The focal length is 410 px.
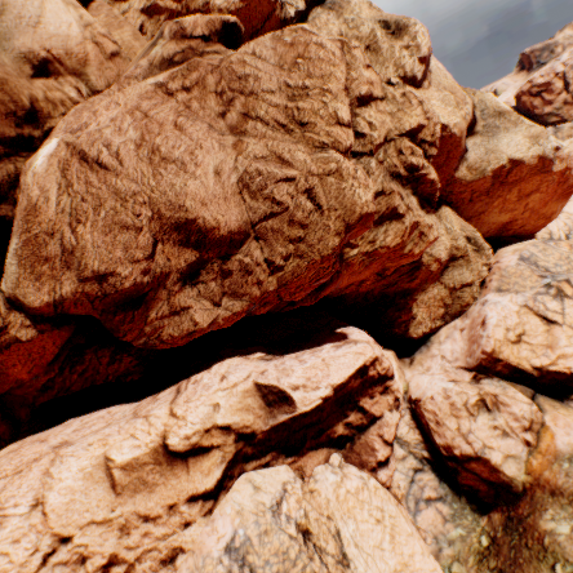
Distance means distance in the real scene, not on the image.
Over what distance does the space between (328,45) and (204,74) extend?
3820 mm

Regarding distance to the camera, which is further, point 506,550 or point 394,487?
point 394,487

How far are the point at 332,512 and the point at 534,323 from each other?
952 centimetres

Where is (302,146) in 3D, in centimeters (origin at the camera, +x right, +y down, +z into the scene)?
(44, -391, 1119)

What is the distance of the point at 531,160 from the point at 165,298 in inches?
605

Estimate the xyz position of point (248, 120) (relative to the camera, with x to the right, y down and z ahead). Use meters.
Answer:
(-1.09, -4.73, 11.34)

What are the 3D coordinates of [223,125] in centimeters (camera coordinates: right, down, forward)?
(-178, -456, 1130)

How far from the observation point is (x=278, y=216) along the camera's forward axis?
11154mm

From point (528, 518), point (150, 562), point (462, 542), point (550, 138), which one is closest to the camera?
point (150, 562)

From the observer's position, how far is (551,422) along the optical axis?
543 inches

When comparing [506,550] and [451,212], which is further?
[451,212]

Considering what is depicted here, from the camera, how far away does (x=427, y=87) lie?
15.6 meters

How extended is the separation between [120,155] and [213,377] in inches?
262

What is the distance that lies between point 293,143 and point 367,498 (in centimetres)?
1141

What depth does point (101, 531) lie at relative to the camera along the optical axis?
9.88 m

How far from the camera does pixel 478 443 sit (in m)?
14.3

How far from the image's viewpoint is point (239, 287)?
11.8m

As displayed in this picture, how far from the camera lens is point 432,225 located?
14806 mm

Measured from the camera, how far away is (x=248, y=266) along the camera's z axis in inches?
457

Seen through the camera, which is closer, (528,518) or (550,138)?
(528,518)

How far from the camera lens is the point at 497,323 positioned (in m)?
15.0

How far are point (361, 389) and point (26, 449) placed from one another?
1013cm

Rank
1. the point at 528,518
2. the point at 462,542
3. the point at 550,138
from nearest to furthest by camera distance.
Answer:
1. the point at 528,518
2. the point at 462,542
3. the point at 550,138
